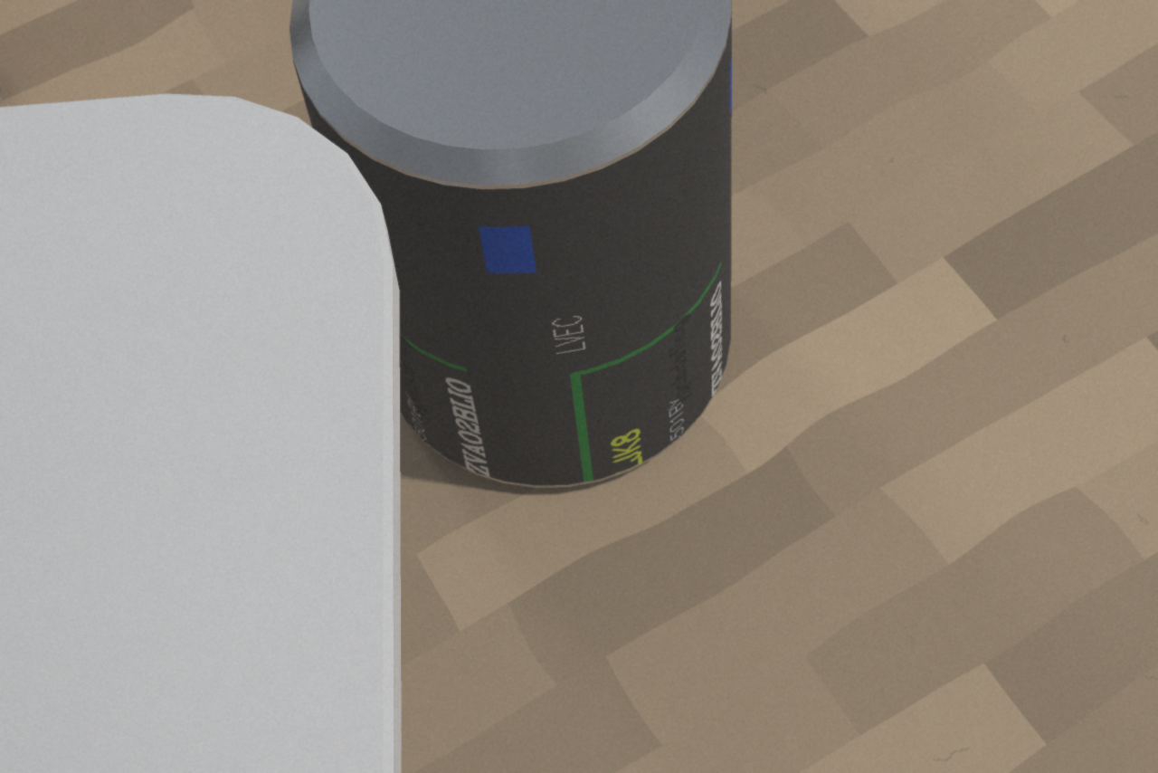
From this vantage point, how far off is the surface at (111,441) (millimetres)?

237

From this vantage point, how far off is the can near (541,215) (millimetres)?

319

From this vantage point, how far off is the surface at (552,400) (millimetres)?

369

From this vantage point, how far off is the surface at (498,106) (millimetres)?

315

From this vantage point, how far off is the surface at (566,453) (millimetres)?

387

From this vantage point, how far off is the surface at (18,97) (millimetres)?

466

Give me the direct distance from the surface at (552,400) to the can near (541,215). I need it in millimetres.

58

